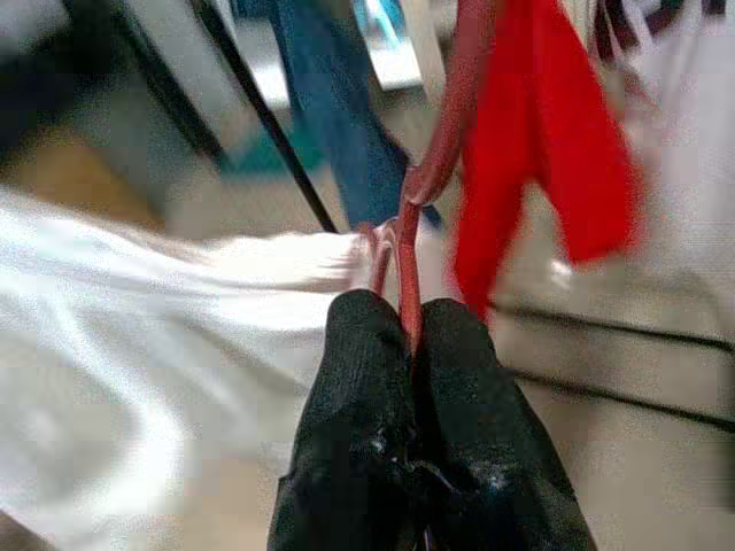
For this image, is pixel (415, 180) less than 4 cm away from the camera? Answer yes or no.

no

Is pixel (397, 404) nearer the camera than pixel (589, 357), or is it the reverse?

pixel (397, 404)

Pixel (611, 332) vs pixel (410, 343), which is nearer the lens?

pixel (410, 343)

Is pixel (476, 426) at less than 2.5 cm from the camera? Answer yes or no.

no

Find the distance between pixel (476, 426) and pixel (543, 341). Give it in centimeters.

93.0 cm

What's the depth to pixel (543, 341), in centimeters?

91.6 cm

